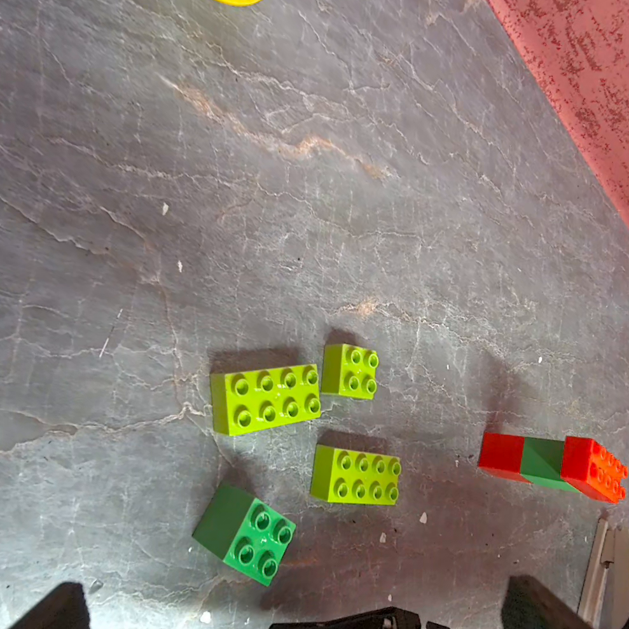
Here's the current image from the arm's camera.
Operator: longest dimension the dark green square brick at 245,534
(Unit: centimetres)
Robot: 4.8 centimetres
